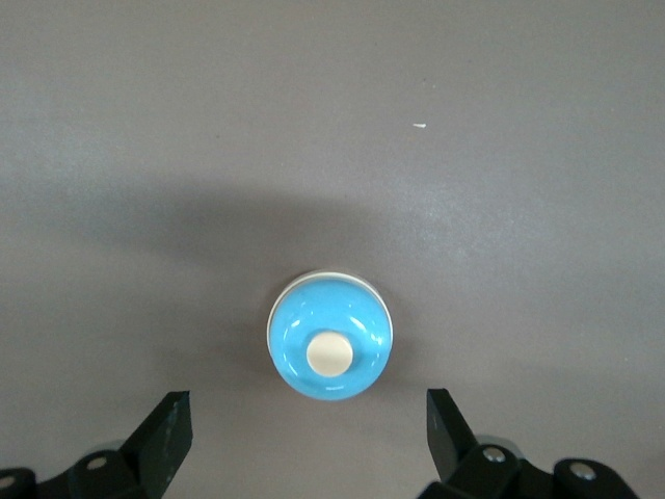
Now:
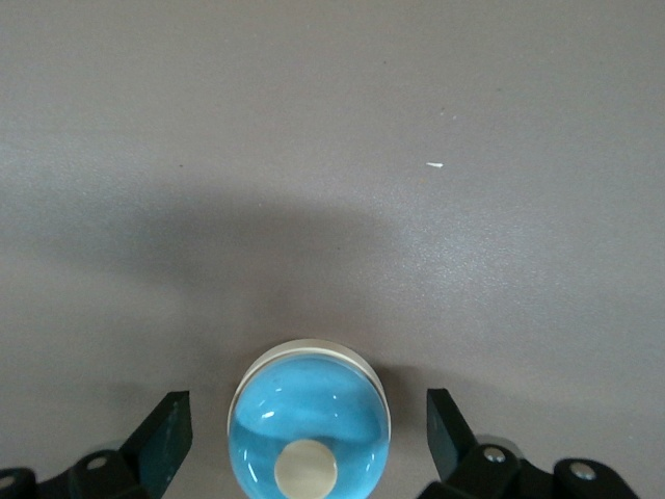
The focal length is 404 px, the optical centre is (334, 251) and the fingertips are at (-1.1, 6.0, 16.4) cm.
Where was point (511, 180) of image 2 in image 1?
[482, 134]
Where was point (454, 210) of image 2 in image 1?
[437, 161]
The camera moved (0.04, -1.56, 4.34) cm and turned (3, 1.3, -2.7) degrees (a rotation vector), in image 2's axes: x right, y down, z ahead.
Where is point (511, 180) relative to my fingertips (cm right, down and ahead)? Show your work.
In image 1: (482, 134)
Lens distortion: small
Without the rotation = (482, 134) rotated by (-3, -1.3, 2.7) degrees = (475, 164)
Shift in x = 475 - 511 = -36 px
Pixels from centre = 475 - 334 = 141 px
Depth = (focal length * move right - pixels from centre * move ahead) / shift = (404 * 0.04 - 141 * 4.34) / (-36) = (16.16 - 611.94) / (-36) = -595.78 / (-36) = 16.5 cm
Right of the camera = (x - centre x) * depth / focal length = (511 - 334) * 16.5 / 404 = 7.2 cm
Down from the camera = (y - centre y) * depth / focal length = (180 - 251) * 16.5 / 404 = -2.9 cm
From the fingertips = (right, down, depth) - fingertips = (7.2, -2.9, 16.5) - (-1.1, 6.0, 16.4) = (8.3, -8.9, 0.1) cm
Would the fingertips close on that exact spot? no
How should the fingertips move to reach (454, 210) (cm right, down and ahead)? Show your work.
In image 1: (437, 161)
Lens distortion: small
Without the rotation = (437, 161) rotated by (-3, -1.3, 2.7) degrees = (430, 188)
Shift in x = 430 - 454 = -24 px
Pixels from centre = 430 - 334 = 96 px
Depth = (focal length * move right - pixels from centre * move ahead) / shift = (404 * 0.04 - 96 * 4.34) / (-24) = (16.16 - 416.64) / (-24) = -400.48 / (-24) = 16.7 cm
Right of the camera = (x - centre x) * depth / focal length = (454 - 334) * 16.7 / 404 = 5.0 cm
Down from the camera = (y - centre y) * depth / focal length = (210 - 251) * 16.7 / 404 = -1.7 cm
From the fingertips = (right, down, depth) - fingertips = (5.0, -1.7, 16.7) - (-1.1, 6.0, 16.4) = (6.1, -7.7, 0.3) cm
Would the fingertips close on that exact spot? no
